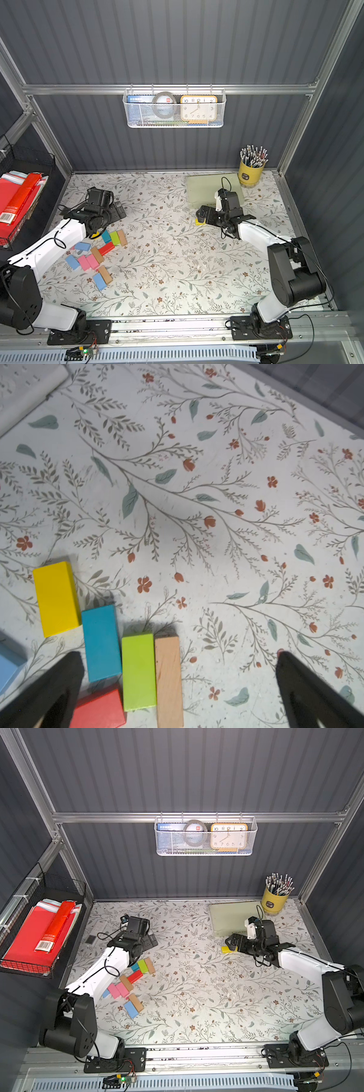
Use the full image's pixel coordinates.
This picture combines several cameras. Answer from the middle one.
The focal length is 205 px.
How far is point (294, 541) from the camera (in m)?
0.266
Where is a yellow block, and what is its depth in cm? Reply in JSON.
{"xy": [55, 599], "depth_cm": 19.2}
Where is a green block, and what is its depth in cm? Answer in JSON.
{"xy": [138, 670], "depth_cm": 19.4}
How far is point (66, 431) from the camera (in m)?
0.239
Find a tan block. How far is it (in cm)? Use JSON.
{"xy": [168, 681], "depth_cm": 19.7}
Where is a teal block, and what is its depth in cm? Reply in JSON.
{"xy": [102, 642], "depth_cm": 19.2}
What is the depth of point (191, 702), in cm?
20.9
